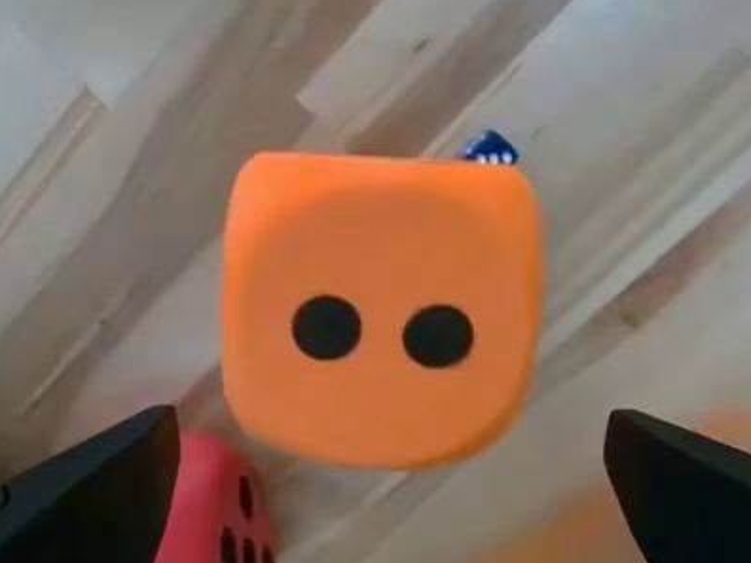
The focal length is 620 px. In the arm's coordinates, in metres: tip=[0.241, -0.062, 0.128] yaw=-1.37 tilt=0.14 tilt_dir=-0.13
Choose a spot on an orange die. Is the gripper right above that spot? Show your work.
Orange die: at (384, 306)
Spot straight below the gripper: (367, 371)
Error right in the picture ≈ 0.004 m
Error up in the picture ≈ 0.016 m
Picture right, in the arm's axes = (cos(yaw), sin(yaw)) = (cos(-1.37), sin(-1.37)) = (0.199, -0.980)
Picture up, in the arm's axes = (-sin(yaw), cos(yaw)) = (0.980, 0.199)
Move = error right · picture right + error up · picture up = 0.004 · (0.199, -0.980) + 0.016 · (0.980, 0.199) = (0.016, -0.001) m
Goal = tip + move = (0.241, -0.062) + (0.016, -0.001) = (0.257, -0.063) m
Length of the move = √(0.016² + (-0.001)²) = 0.016 m
Lined up (within 0.02 m)? 0.016 < 0.02, so yes
